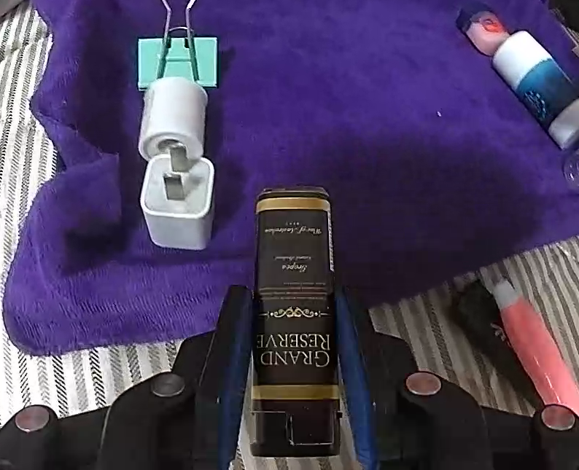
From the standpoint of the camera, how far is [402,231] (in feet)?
0.665

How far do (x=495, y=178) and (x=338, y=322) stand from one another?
16.0 centimetres

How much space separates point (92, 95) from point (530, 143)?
0.813 feet

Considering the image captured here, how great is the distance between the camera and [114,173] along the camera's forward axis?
0.546 ft

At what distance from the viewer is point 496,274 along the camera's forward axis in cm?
20.4

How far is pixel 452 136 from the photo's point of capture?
0.234m

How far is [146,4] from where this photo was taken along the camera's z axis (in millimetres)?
231

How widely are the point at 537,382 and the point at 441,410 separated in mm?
126

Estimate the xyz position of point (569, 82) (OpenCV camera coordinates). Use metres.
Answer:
(0.176, -0.090, 0.227)

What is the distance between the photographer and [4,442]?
62 millimetres

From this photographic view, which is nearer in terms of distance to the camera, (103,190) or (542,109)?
(103,190)

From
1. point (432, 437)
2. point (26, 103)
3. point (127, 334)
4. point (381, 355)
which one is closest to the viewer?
point (432, 437)

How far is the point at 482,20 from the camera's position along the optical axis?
0.875 ft

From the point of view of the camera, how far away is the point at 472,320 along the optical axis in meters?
0.181

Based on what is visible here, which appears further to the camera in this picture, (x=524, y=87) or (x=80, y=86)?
(x=524, y=87)

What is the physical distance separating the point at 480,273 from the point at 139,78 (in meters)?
0.197

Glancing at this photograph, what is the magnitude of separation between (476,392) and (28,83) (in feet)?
0.926

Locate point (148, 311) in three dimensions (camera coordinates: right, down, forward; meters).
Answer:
(-0.049, 0.027, 0.148)

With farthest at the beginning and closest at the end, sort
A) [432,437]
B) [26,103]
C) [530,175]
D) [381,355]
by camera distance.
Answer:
[530,175]
[26,103]
[381,355]
[432,437]

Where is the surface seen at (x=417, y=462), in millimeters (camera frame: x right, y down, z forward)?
(22, 40, 69)

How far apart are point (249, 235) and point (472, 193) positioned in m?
0.118

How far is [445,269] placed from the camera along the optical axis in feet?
0.647

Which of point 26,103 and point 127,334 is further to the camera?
point 26,103
